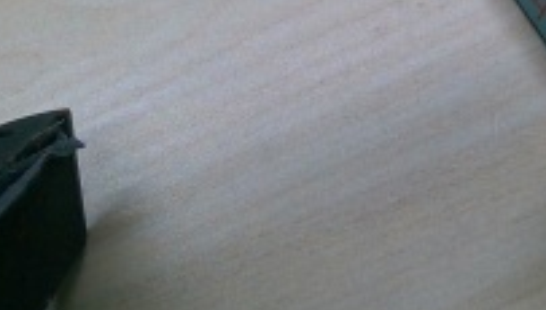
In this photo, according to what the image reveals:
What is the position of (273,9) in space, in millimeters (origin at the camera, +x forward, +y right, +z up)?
(115, 0, 29)

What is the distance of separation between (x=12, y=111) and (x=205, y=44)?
38 mm

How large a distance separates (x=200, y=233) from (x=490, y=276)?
0.05 meters

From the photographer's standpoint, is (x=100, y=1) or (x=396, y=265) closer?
(x=396, y=265)

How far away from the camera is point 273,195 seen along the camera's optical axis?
0.10 metres

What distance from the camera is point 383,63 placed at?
0.11 metres

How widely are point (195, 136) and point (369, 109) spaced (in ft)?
0.10

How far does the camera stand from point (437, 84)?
0.349 feet

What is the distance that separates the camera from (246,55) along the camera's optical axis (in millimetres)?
111

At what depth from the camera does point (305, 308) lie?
0.309 feet

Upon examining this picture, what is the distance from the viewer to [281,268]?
0.10 meters

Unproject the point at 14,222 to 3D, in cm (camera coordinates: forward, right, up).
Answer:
(7.3, -3.1, -0.8)

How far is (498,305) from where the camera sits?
0.09 m

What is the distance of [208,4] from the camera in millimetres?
116

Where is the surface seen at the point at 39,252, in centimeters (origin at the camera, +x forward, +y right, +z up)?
(7.9, -3.0, -1.2)

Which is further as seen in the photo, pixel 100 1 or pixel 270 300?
pixel 100 1

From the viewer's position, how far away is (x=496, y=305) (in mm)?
92

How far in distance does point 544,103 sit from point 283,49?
50 millimetres
